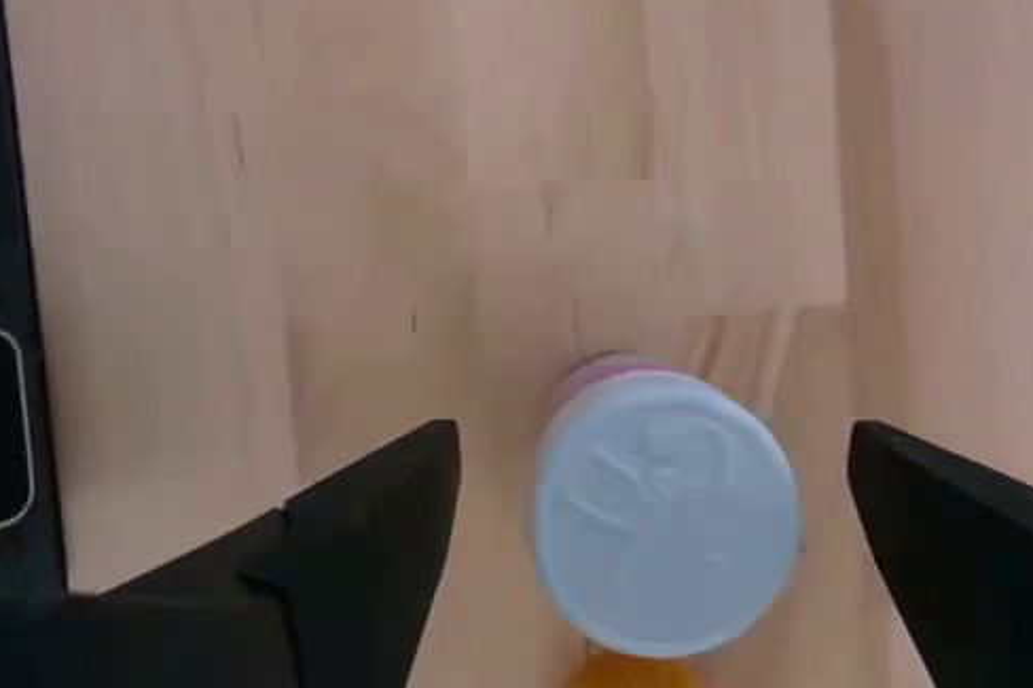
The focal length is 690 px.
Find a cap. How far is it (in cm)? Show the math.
Pixel: (665, 526)
Endpoints: (666, 373), (666, 657)
Size in pixels = 657 - 373 = 284 px
True size ≈ 3.9 cm
Depth = focal length · true size / size in pixels = 690 · 3.9 / 284 = 9.5 cm
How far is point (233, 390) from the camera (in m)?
0.164
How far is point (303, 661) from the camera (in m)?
0.060
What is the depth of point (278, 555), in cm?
6.3
